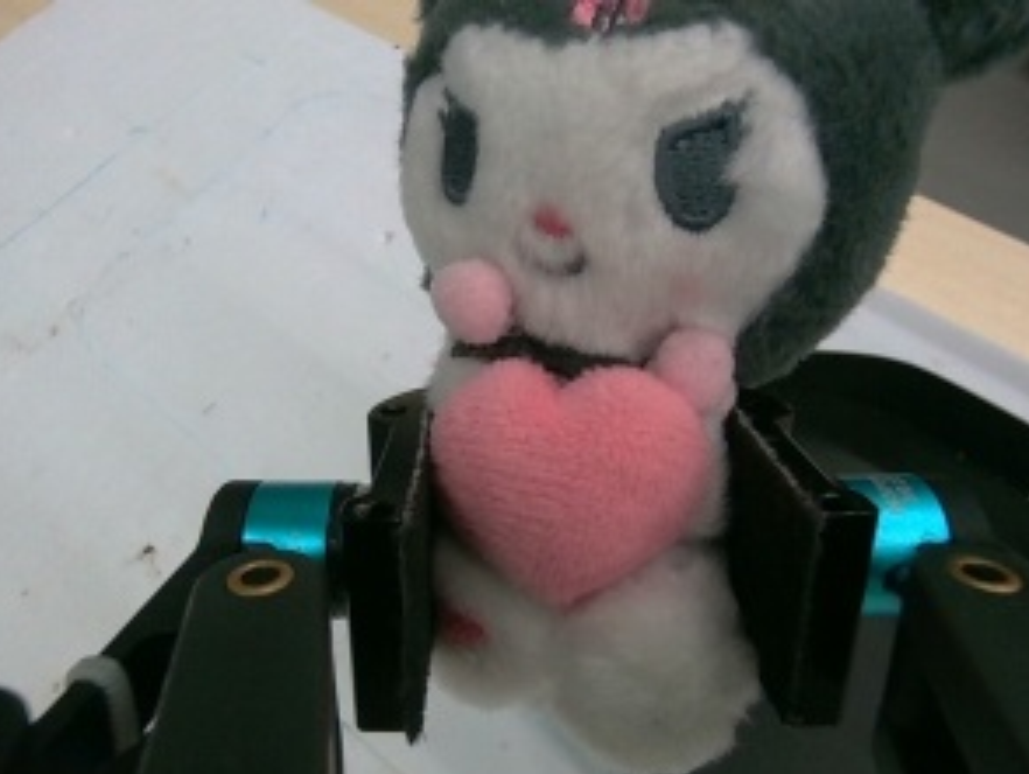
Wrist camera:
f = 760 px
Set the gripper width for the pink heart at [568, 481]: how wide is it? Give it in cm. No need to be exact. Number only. 3
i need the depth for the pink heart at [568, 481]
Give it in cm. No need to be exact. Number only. 8
